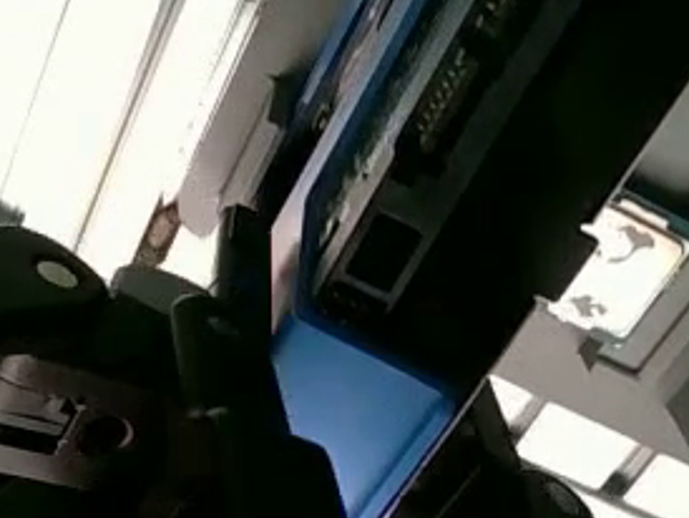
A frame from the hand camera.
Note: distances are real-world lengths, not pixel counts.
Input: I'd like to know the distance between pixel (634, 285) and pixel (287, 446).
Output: 183mm
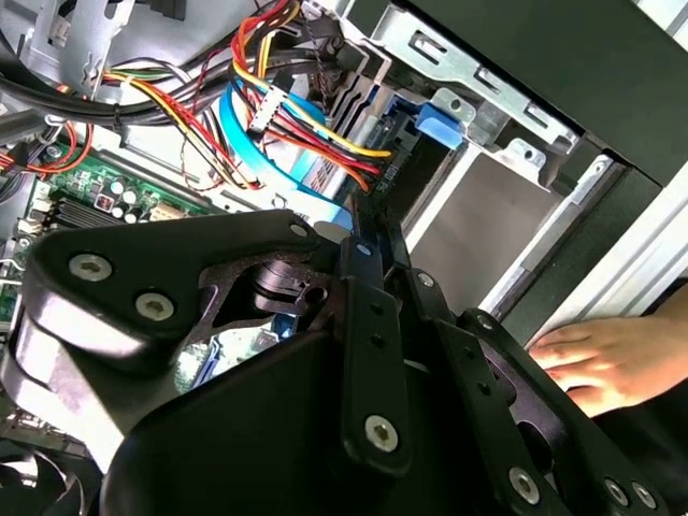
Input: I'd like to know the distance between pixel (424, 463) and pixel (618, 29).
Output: 143mm
